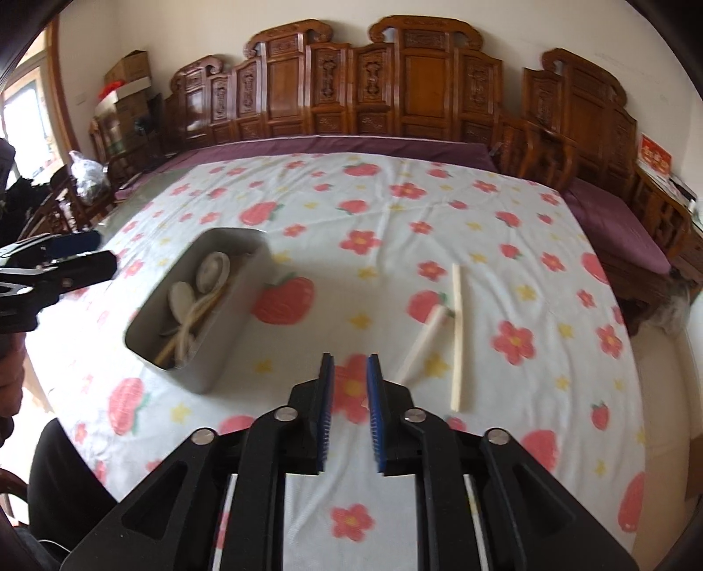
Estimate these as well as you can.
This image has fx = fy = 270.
**If I'm looking through this camera, how far away is the fork near column 424, row 343 in millimetres? Just the number.**
267

**What depth would a depth sensor at the camera report for the tray near column 207, row 369 in millimetres? Just the number.**
233

**What's the depth to the point at column 382, row 285 in millimetres? Just the number.**
323

